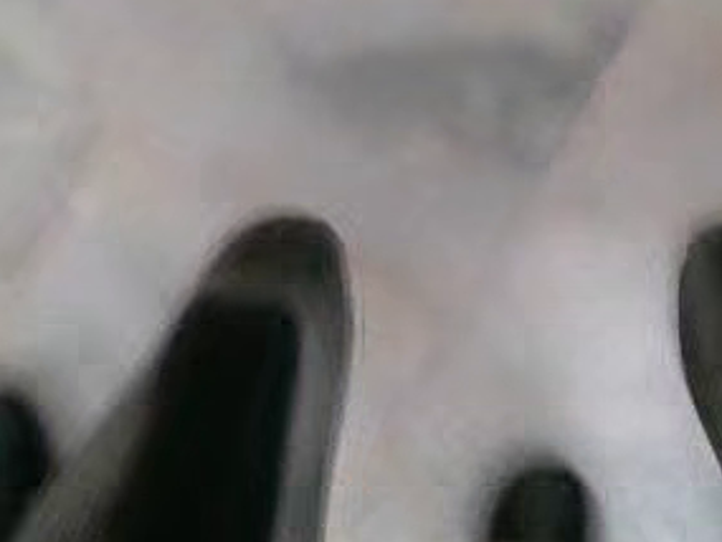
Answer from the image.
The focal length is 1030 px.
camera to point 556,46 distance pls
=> The range from the camera to point 556,46 is 66.1 centimetres.
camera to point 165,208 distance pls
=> The range from the camera to point 165,208 is 68.3 centimetres.
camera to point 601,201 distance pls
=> The range from the camera to point 601,201 is 64.7 centimetres.
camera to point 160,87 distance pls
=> The range from the camera to point 160,87 is 69.0 centimetres.
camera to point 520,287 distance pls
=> The range from the camera to point 520,287 is 64.9 centimetres.
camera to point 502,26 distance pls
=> The range from the camera to point 502,26 is 66.7 centimetres.
